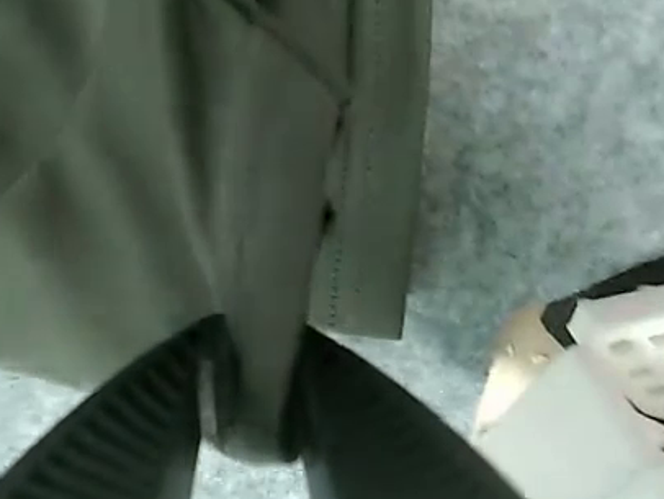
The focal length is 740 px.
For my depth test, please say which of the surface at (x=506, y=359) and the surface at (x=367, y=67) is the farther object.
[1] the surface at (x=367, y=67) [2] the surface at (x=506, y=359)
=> 2
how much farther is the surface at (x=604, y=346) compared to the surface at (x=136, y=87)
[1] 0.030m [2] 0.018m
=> 1
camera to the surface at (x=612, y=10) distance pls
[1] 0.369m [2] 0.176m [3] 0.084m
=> 2
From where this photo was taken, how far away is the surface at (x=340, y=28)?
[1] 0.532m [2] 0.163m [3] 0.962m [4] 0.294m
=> 2
